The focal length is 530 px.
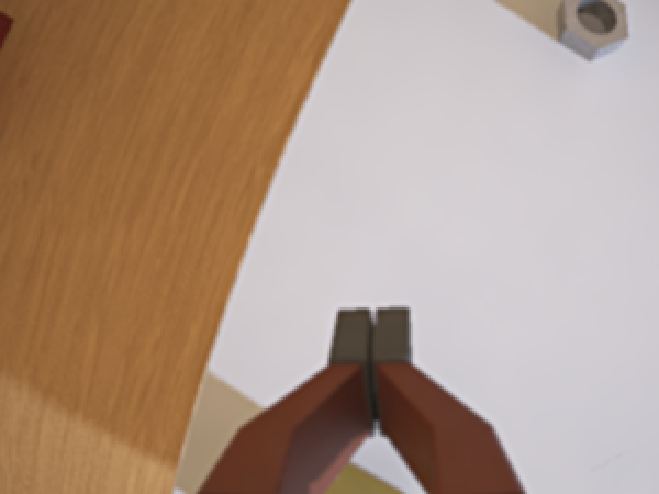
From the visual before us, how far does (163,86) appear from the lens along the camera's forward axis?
42.05 inches

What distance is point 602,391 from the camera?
17.4 cm

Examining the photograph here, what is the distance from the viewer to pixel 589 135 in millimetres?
181

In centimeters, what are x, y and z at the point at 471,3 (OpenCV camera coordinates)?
(5.4, -10.0, 19.2)

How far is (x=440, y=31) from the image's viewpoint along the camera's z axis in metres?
0.194

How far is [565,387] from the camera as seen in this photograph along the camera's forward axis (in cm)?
17.7

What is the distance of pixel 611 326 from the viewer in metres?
0.175

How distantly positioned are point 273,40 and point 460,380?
0.985m

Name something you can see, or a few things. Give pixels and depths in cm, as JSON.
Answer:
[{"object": "nut", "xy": [602, 14], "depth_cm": 17.8}]

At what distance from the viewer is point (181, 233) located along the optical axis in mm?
1036

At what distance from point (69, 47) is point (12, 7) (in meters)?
0.307

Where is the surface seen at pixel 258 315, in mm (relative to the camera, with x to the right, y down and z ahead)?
(-27, 26, 199)

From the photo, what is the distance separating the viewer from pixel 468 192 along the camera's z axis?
18.8cm
